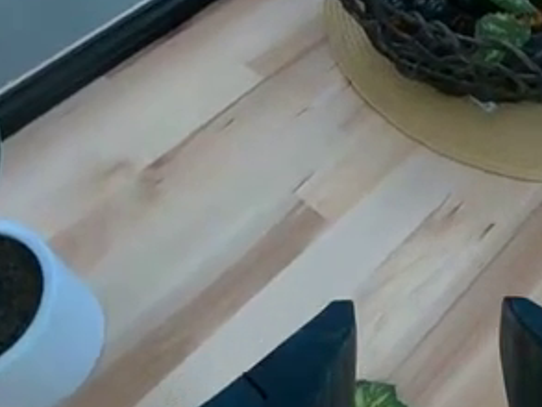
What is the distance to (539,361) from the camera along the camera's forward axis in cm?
8.0

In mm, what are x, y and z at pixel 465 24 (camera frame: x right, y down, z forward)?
(134, -123, 400)

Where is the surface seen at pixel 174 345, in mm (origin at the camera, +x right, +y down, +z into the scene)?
(-58, 89, 387)

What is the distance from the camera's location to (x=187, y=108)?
48.3 cm

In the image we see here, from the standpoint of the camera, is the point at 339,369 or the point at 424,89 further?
the point at 424,89

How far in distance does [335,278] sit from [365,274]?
0.065 ft

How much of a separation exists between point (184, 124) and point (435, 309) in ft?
0.770

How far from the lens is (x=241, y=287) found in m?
0.401

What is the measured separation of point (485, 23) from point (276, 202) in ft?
0.616

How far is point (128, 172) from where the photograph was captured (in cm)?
45.7

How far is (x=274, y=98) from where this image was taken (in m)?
0.479

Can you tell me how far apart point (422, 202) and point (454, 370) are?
0.122 meters

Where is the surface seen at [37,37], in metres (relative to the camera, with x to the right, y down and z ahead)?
(-0.611, -0.441, 1.736)

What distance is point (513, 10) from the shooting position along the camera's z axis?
37.7cm

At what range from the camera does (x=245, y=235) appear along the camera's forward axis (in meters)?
0.420

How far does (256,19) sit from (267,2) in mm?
22

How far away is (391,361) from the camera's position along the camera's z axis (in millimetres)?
364

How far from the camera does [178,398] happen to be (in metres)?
0.369

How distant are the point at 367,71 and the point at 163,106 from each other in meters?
0.162

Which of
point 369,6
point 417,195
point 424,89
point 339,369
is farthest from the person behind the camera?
point 424,89

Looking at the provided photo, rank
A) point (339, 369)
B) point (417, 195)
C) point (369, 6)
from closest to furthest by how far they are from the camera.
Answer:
point (339, 369), point (369, 6), point (417, 195)

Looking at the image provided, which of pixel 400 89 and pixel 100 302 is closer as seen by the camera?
pixel 100 302
